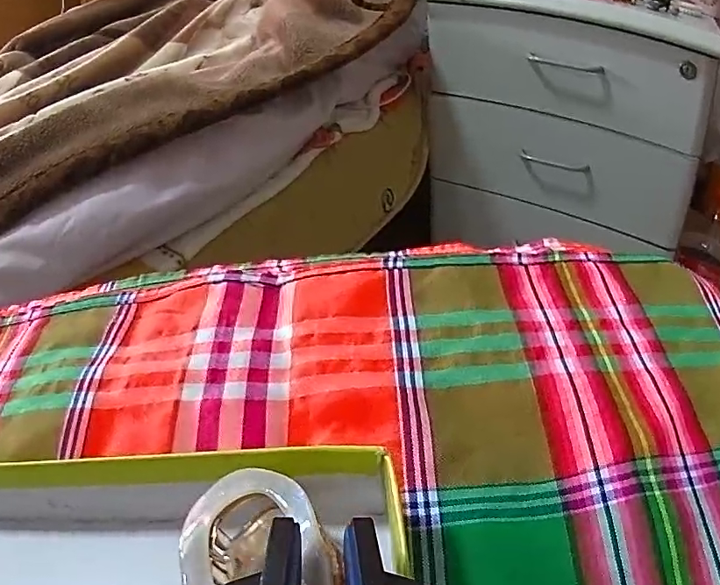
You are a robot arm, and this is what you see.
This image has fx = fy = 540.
Seen from the camera, the spot at x=206, y=359 lies at a depth of 21.5 cm.
From where the picture was taken, the spot at x=716, y=482 is about 15.6 cm away.
Of the two, the spot at x=482, y=157 and the spot at x=588, y=93, the one nearest the camera is the spot at x=588, y=93.
Seen from the camera, the spot at x=613, y=284 lies at a depth of 24.3 cm.
